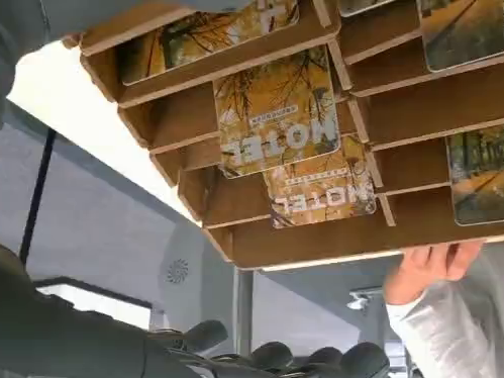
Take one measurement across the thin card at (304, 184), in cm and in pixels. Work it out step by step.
Actual size ≈ 5.2 cm
Edge pixels: (268, 192), (368, 172)
Size in the image = √((368 - 268)² + (192 - 172)²) = 102 px
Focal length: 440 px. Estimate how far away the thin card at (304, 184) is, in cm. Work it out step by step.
Depth = focal length × actual size / size in the image = 440 × 5.2 / 102 = 22.4 cm
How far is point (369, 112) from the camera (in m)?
0.199
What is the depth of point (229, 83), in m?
0.196
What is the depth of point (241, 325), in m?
2.023
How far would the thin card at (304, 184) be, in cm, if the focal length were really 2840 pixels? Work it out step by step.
Depth = focal length × actual size / size in the image = 2840 × 5.2 / 102 = 144.8 cm
